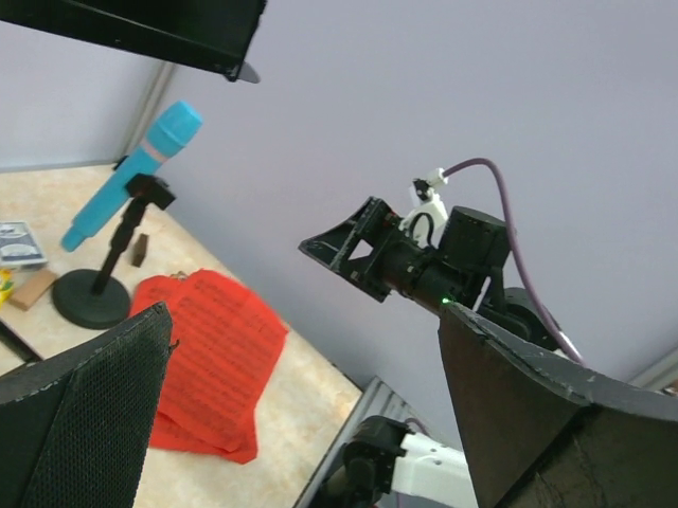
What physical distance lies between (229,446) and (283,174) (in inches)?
20.00

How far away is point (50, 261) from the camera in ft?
2.13

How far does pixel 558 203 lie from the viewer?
745 millimetres

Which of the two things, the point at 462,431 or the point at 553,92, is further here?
the point at 553,92

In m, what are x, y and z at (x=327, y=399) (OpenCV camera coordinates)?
(-0.021, 0.253, 0.794)

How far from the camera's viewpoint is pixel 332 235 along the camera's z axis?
0.56m

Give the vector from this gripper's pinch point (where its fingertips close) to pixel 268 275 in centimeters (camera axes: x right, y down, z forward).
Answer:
(-13.9, 2.6, 80.9)

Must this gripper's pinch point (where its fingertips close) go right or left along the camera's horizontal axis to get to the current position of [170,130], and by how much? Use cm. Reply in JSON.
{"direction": "left", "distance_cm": 18.0}

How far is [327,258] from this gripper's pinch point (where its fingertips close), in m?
0.40

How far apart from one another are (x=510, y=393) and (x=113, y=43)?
0.766ft

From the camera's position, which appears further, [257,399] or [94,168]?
[94,168]

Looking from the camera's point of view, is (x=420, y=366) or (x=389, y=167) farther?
(x=420, y=366)

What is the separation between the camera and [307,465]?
0.66 metres

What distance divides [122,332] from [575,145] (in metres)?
0.76

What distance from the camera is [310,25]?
0.81m

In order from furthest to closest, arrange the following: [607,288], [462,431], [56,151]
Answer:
[56,151] → [607,288] → [462,431]

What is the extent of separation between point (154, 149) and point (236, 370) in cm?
37.1

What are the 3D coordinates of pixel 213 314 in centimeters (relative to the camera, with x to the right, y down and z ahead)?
(-21.3, 10.3, 75.9)

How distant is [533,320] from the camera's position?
1.497ft

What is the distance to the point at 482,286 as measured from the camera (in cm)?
48.5

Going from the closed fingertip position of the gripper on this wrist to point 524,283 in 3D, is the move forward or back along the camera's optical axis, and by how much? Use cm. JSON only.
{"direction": "forward", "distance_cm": 35.5}

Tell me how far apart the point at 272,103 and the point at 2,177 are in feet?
1.59

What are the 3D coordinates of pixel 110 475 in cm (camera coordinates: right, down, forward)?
(-5.1, 5.0, 9.8)

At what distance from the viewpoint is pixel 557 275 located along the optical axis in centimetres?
77.0

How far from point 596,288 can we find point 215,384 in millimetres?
615

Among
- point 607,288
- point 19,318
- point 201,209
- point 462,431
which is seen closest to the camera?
point 462,431

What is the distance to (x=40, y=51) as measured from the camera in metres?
0.68
